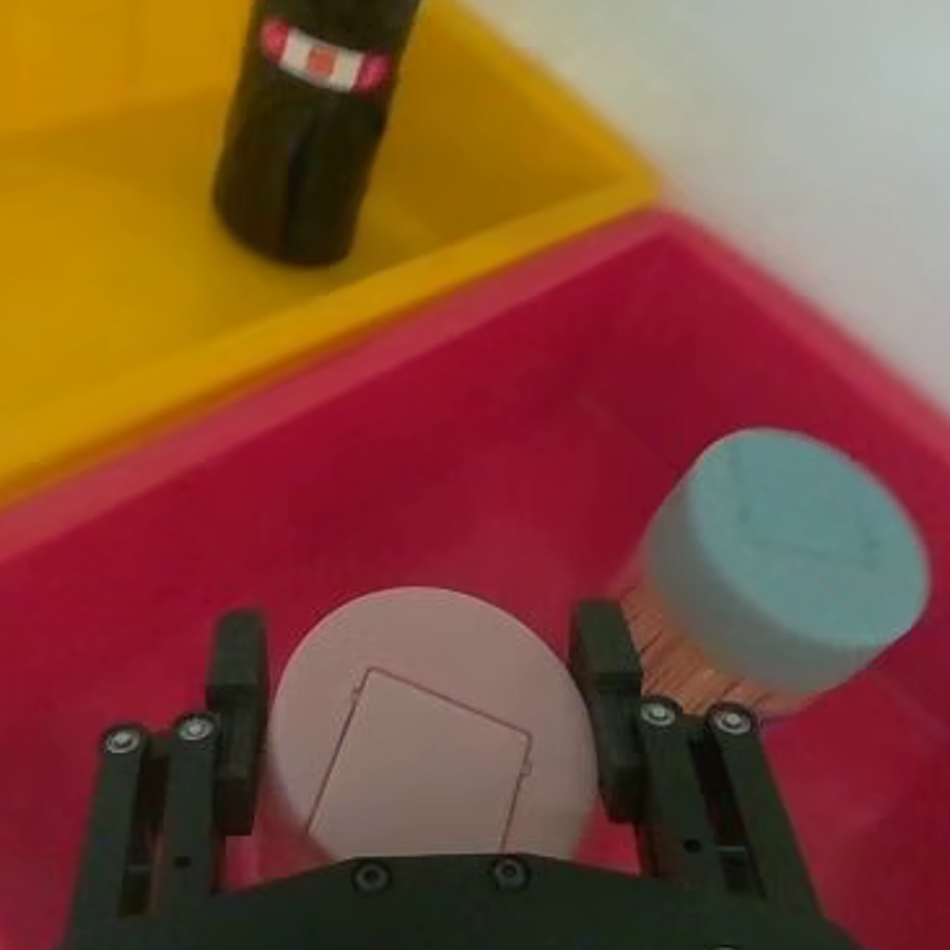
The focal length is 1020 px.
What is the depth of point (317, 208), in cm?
29.6
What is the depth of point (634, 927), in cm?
10.5
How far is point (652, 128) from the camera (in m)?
0.289
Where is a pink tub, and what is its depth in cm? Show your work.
Position in the image: (411, 746)
Endpoints: (268, 722), (587, 722)
Size in pixels = 587 - 268 = 319 px
Real size: about 4.8 cm
Distance from the camera = focal length * real size / size in pixels = 1020 * 4.8 / 319 = 15.3 cm
